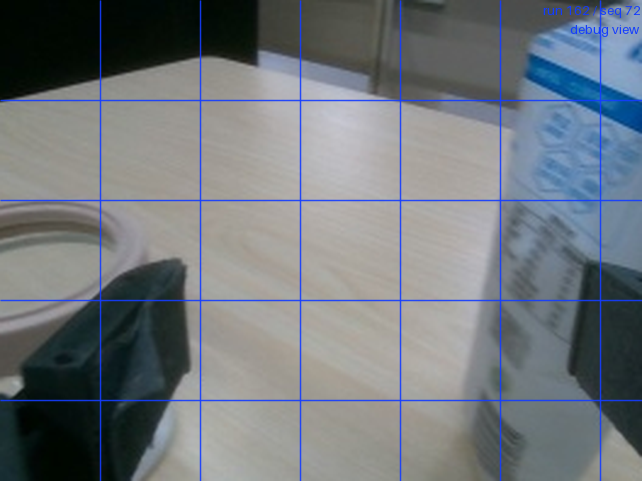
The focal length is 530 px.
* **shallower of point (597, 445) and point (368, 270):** point (597, 445)
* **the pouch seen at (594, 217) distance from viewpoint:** 141mm
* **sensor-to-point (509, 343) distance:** 172mm
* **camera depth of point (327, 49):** 1875mm
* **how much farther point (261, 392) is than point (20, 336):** 104mm
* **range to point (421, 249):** 354mm
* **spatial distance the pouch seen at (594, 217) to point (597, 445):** 72mm
